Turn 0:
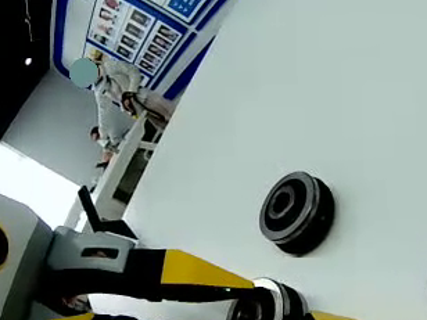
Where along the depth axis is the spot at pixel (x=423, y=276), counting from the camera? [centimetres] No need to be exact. 8
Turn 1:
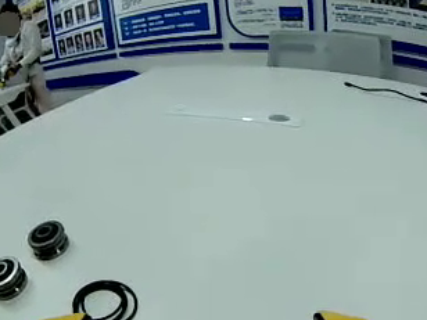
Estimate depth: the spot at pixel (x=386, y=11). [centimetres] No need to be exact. 159
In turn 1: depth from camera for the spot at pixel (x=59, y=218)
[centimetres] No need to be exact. 30
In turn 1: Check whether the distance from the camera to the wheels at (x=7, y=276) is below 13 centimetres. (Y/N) N.
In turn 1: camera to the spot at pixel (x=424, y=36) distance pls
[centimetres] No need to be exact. 152
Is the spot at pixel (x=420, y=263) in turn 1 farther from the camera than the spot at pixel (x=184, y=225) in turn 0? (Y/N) N.
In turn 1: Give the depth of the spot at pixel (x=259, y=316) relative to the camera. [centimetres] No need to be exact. 18
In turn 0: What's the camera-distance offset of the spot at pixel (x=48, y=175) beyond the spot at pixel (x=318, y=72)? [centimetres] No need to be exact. 350
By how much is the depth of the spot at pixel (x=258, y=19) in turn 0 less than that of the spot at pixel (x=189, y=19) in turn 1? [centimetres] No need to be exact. 177
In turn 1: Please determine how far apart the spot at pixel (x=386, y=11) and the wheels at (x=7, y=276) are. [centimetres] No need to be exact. 227
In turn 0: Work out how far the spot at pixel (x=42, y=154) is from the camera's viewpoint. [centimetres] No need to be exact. 376
